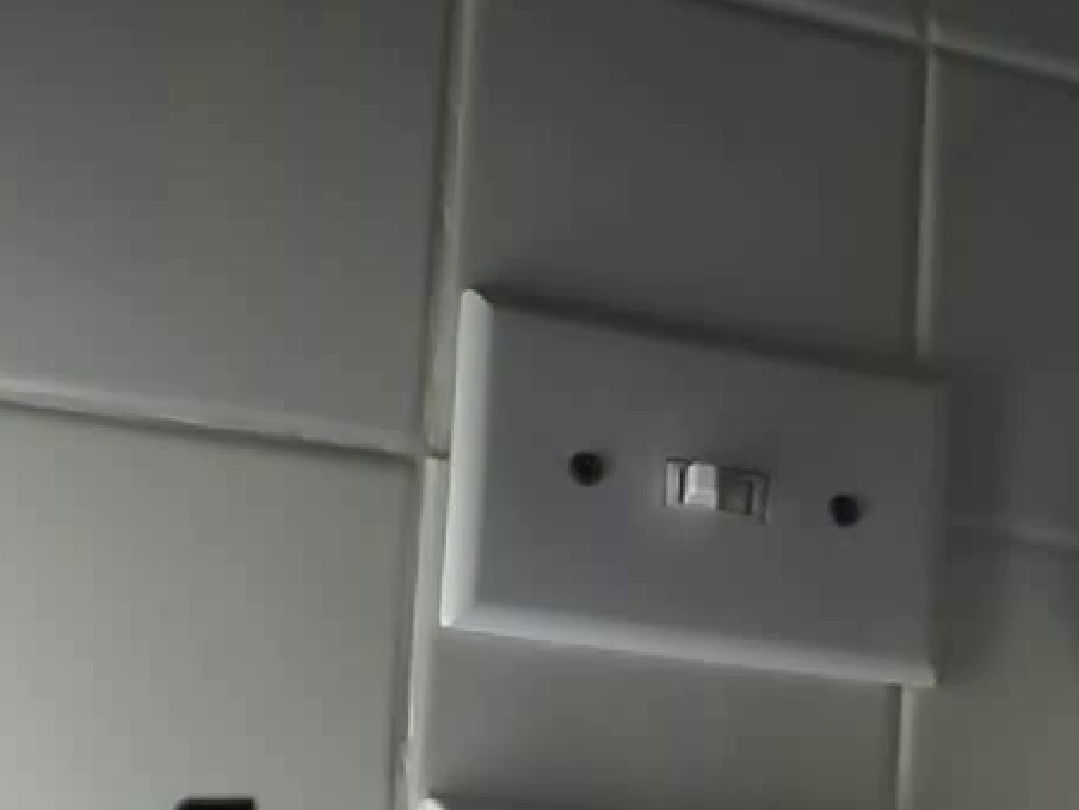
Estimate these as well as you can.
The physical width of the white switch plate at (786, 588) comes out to 7 centimeters.
